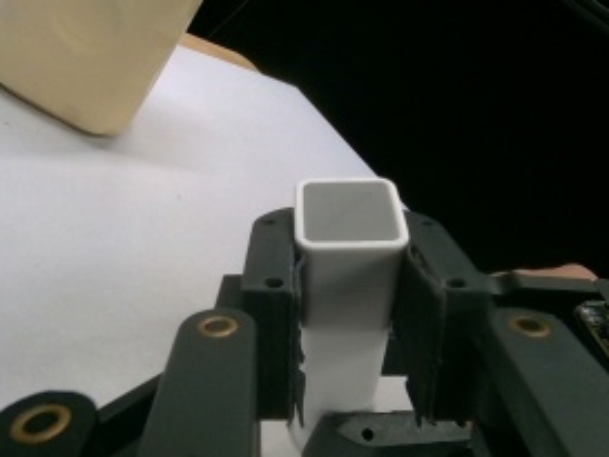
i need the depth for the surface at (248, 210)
32.4 cm
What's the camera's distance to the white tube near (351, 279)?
9.4 cm
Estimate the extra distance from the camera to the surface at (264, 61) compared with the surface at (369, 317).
136.1 cm
